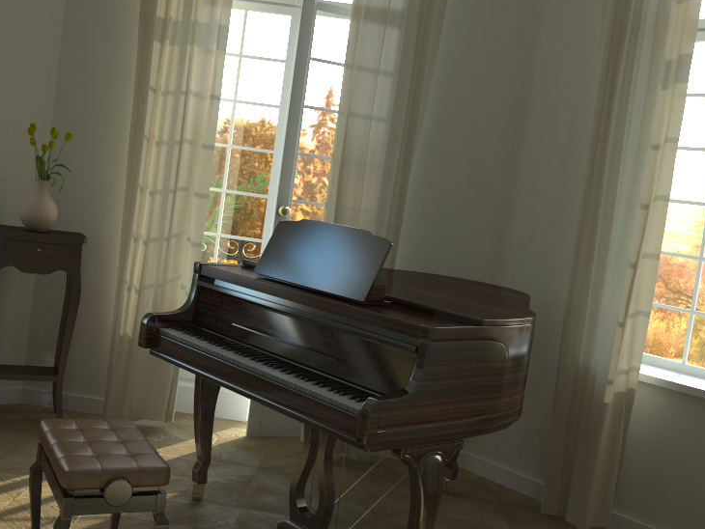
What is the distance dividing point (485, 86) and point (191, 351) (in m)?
2.52

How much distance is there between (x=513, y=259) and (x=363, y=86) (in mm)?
1346

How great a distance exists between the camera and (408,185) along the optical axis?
5166mm

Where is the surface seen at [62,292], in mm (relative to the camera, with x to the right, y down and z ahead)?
(-1800, 170, 5273)

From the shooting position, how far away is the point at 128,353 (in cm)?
506

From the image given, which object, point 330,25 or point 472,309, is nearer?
point 472,309

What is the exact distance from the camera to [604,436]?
4.34m

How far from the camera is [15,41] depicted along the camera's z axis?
497 centimetres

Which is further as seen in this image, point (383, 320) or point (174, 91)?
point (174, 91)

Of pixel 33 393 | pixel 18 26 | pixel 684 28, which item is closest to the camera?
pixel 684 28

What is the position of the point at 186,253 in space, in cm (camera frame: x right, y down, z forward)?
(-99, -7, 509)

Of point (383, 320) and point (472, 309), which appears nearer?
point (383, 320)

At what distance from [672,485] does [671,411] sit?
0.36 m

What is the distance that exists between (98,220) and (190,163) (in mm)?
715

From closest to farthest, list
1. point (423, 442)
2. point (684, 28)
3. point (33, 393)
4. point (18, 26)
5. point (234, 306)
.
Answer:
point (423, 442), point (234, 306), point (684, 28), point (18, 26), point (33, 393)

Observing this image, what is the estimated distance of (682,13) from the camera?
419cm

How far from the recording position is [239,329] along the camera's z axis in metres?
3.76

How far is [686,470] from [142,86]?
11.9ft

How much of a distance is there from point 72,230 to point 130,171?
0.57 m

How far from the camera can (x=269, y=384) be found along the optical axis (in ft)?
10.7

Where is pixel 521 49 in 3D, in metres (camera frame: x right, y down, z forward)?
(1.00, -1.28, 5.09)

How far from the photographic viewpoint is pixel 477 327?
3139mm

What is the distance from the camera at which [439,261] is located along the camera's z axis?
205 inches
